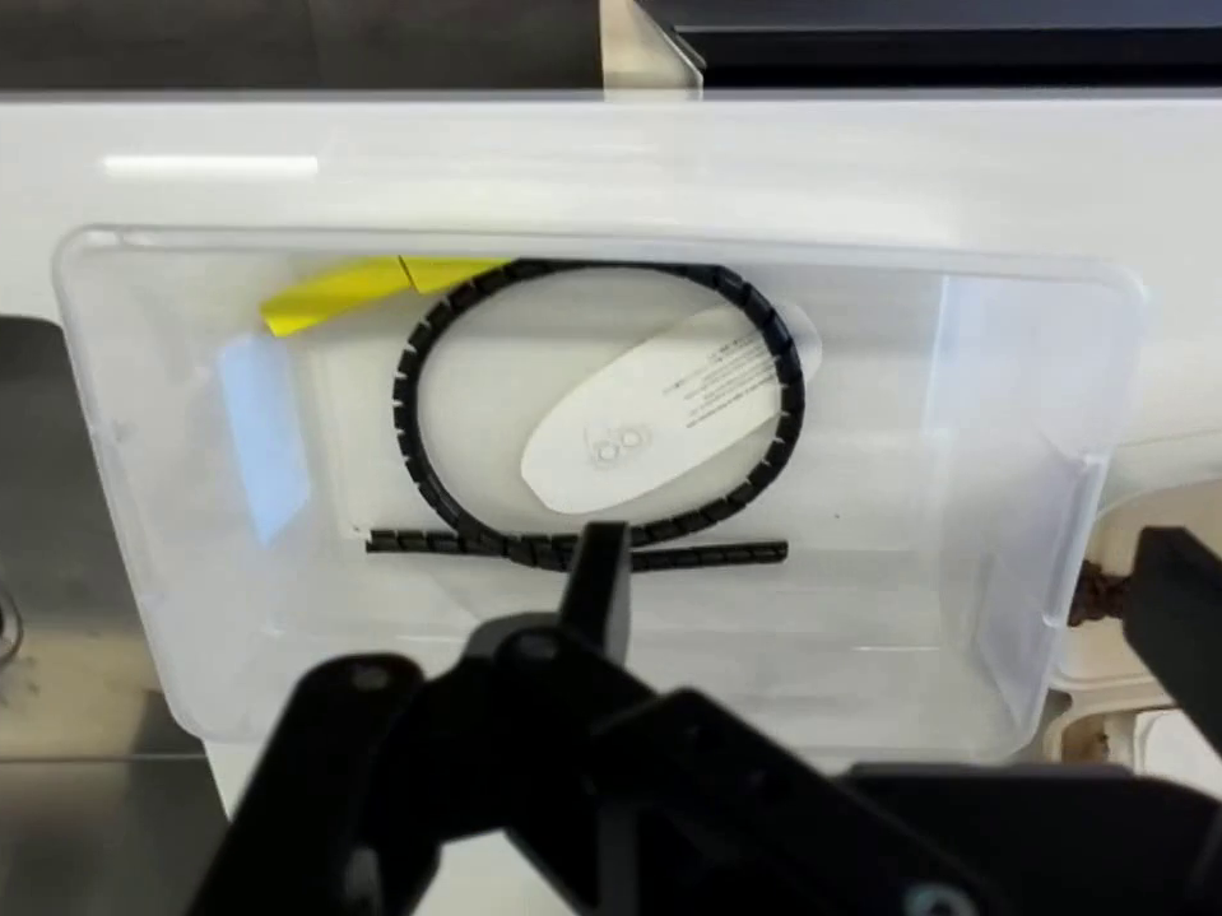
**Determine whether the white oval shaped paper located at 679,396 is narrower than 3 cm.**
No

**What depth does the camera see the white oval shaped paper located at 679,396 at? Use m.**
Approx. 0.413 m

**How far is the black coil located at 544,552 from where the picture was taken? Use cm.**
Approx. 43.8 cm

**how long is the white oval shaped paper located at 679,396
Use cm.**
Approx. 12.6 cm

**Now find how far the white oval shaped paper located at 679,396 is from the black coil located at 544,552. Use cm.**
Approx. 9.9 cm

